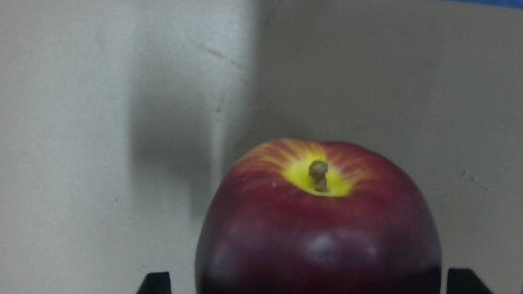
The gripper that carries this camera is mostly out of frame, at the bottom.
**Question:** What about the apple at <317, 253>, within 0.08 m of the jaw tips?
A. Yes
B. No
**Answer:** A. Yes

